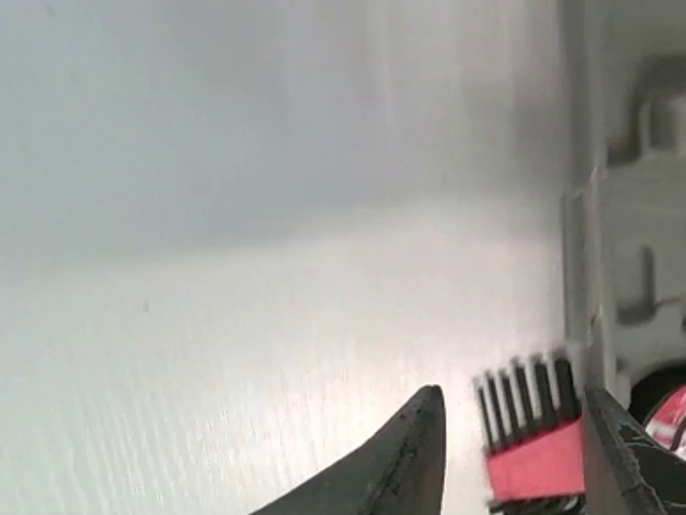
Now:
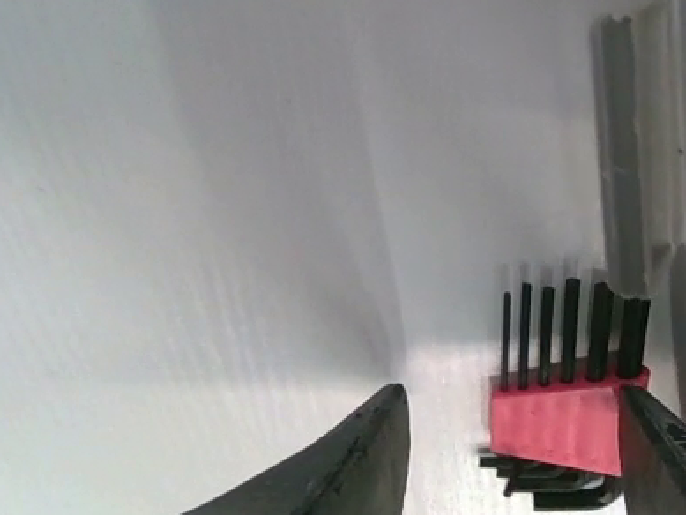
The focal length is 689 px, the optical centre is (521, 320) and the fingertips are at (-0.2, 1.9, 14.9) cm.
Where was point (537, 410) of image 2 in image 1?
[528, 458]
